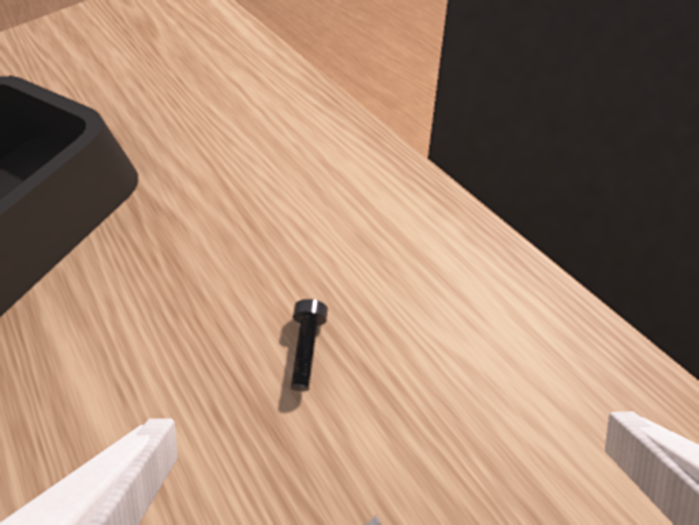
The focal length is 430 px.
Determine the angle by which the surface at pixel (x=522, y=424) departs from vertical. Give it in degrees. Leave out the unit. 90
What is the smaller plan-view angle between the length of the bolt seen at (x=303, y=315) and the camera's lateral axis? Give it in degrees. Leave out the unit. 85
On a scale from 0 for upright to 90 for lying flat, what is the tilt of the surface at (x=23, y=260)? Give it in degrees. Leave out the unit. 0
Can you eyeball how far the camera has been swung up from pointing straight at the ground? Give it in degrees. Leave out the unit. 33
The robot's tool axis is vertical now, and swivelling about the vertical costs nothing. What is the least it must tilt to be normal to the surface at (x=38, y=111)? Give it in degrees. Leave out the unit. 90
